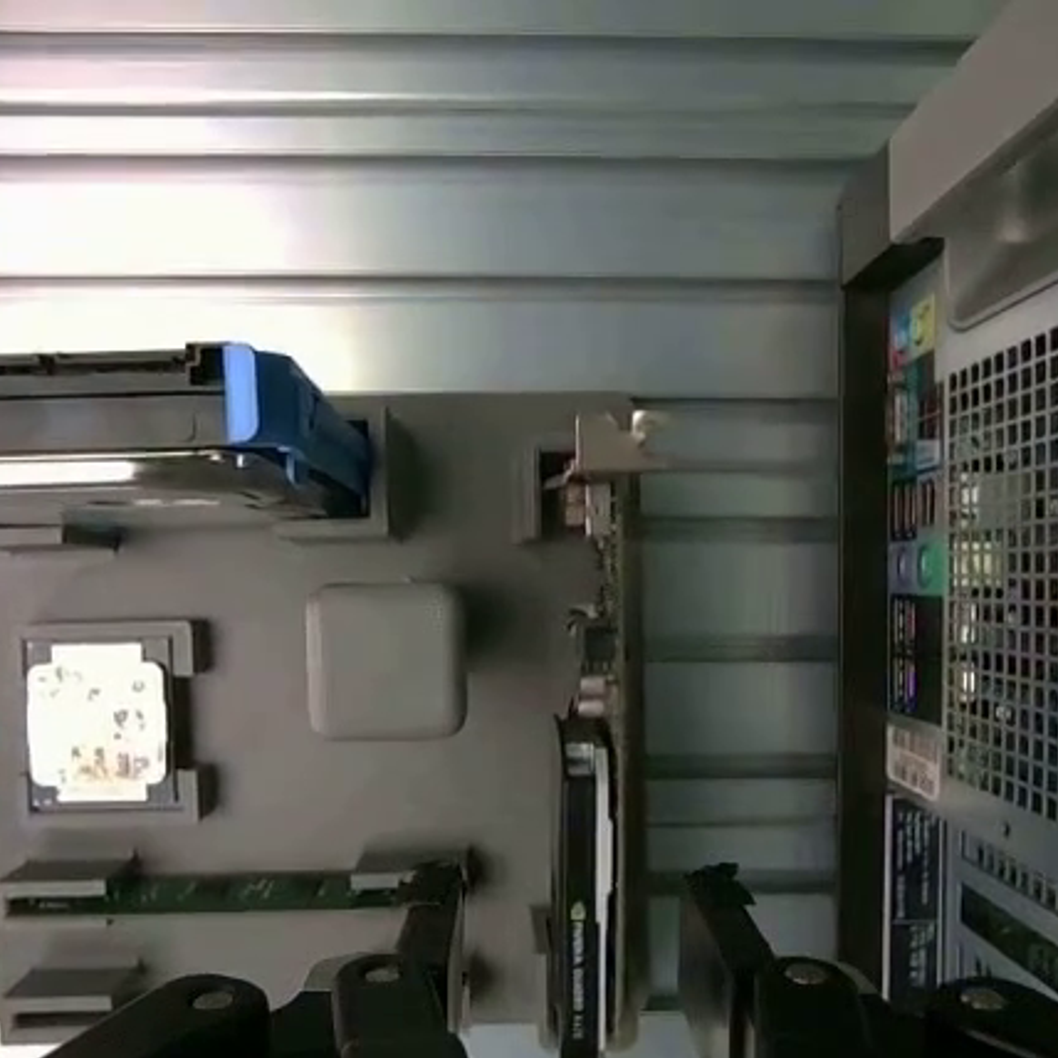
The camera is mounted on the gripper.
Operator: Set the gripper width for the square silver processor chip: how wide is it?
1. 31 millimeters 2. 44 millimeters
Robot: 2
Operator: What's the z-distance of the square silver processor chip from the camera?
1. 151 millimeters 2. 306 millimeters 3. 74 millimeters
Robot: 2
